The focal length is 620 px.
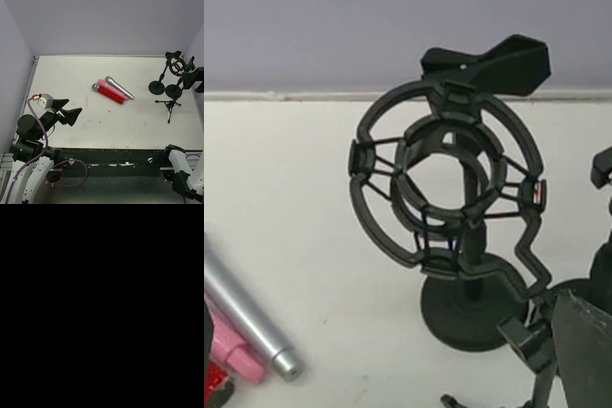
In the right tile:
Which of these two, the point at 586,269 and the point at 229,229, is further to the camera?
the point at 229,229

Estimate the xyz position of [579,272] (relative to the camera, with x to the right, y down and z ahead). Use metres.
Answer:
(0.180, 0.072, 0.640)

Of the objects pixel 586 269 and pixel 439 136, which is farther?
pixel 586 269

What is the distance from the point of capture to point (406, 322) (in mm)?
624

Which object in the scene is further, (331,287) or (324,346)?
(331,287)

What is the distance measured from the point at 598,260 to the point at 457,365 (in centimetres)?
18.7

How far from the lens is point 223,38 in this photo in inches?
31.10

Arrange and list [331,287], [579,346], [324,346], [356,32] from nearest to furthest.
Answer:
[579,346] < [324,346] < [331,287] < [356,32]

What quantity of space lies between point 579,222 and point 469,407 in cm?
24.0

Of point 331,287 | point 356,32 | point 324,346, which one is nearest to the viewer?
point 324,346

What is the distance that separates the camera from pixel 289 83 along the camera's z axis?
0.844 metres

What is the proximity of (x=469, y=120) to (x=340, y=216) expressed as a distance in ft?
1.177

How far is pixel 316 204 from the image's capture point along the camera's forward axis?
0.725m

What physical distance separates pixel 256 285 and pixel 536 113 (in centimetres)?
39.9

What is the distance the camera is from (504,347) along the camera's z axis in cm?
59.8

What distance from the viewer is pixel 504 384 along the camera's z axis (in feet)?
1.891

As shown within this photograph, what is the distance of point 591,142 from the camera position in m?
0.739

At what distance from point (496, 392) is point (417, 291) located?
134mm

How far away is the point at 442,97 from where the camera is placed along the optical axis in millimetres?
378

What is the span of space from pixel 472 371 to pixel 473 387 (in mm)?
15

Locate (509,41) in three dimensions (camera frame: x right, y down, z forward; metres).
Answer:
(0.062, -0.099, 0.377)

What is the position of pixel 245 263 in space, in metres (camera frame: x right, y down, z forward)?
(-0.182, 0.067, 0.685)

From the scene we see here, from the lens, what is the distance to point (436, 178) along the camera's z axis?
730 millimetres
